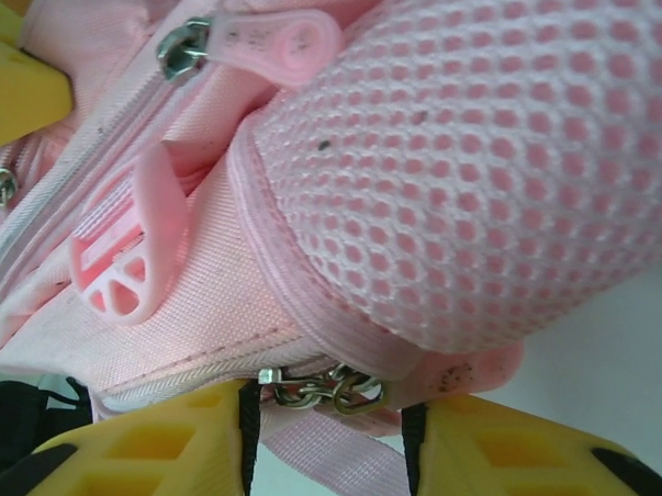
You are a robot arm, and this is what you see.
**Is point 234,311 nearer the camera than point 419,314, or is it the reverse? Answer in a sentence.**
From the camera's viewpoint, the closer of point 234,311 and point 419,314 is point 419,314.

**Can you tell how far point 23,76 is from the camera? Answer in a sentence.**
The scene depth at point 23,76 is 0.130 metres.

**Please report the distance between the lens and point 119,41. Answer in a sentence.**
The camera is separated from point 119,41 by 0.132 metres.

